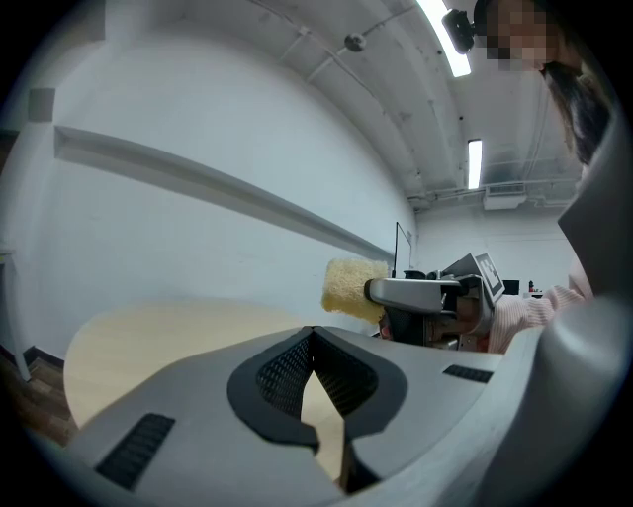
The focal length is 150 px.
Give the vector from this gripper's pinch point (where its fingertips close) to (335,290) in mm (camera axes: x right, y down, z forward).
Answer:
(13, -12, 47)

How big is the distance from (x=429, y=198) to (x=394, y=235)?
1.59 metres

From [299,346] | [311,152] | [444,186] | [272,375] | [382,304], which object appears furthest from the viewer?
[444,186]

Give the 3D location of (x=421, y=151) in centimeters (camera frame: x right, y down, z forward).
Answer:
(166.9, -160.6, 180.2)

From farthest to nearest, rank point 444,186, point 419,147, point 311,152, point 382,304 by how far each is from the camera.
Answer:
point 444,186
point 419,147
point 311,152
point 382,304

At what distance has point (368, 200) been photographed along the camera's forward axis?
168.4cm

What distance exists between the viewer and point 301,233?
3.871 feet

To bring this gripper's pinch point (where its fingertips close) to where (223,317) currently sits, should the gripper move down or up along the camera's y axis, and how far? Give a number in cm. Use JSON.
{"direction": "down", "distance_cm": 22.8}

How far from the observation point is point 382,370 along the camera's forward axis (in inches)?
2.06

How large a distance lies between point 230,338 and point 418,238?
3.92 metres

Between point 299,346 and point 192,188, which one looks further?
point 192,188

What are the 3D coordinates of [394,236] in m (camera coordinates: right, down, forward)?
(1.240, -0.257, 2.217)

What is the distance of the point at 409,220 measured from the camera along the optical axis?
288.5 centimetres

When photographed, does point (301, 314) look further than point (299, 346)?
Yes

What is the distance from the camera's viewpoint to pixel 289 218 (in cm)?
111.0

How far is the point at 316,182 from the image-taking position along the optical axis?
3.692 ft

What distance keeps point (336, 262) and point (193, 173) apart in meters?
0.98

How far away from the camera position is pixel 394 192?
7.577 feet

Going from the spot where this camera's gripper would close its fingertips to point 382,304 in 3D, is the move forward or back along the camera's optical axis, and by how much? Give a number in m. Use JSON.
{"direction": "forward", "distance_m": 0.031}

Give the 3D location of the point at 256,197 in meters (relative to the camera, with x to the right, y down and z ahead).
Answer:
(-0.401, -0.368, 0.929)

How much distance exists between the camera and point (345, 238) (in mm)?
1522

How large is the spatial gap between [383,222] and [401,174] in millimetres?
1237

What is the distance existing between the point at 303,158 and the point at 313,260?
2.706 feet

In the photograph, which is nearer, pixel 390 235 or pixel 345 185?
pixel 345 185

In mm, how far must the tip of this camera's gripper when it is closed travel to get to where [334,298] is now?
49

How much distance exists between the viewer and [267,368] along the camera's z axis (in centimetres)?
6.1

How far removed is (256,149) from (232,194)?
1.071ft
